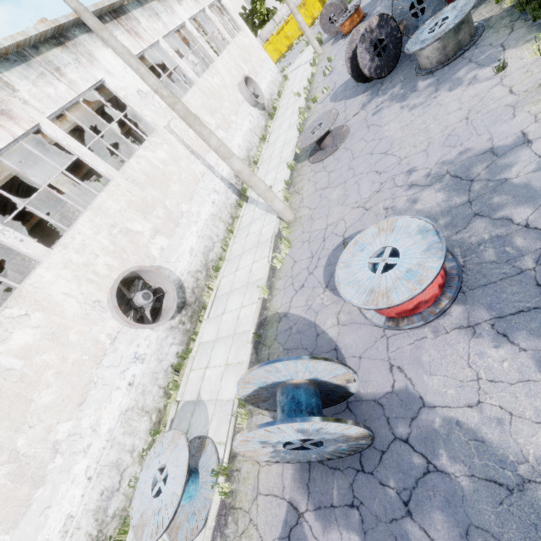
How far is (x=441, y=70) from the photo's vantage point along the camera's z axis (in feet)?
28.9

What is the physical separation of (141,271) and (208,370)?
13.8ft

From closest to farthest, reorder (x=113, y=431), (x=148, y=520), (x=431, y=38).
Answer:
(x=148, y=520) < (x=113, y=431) < (x=431, y=38)

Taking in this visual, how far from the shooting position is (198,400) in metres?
8.23

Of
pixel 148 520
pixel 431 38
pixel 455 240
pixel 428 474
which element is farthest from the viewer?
pixel 431 38

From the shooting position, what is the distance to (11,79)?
350 inches

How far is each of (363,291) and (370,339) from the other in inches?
42.7

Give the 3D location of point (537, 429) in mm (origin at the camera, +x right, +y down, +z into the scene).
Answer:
(3214, 1920, 3260)

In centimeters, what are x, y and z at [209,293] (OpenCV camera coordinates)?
(-269, 102, 1185)

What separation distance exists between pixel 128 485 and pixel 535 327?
396 inches

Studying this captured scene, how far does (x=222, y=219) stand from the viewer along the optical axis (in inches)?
553

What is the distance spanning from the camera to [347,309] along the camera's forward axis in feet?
20.4

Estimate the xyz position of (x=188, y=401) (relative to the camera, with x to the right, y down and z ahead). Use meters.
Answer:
(-2.60, 4.15, 8.54)

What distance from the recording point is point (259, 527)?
4910 millimetres

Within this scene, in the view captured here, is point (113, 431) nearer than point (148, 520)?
No

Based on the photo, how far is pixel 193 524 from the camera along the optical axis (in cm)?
584

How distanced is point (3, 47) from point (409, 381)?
48.1 ft

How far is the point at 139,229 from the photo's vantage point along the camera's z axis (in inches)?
414

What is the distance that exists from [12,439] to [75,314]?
3184 mm

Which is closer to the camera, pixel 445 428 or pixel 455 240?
pixel 445 428

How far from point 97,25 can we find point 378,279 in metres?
8.81

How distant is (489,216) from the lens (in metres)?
5.09

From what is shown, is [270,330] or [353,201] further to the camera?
[353,201]
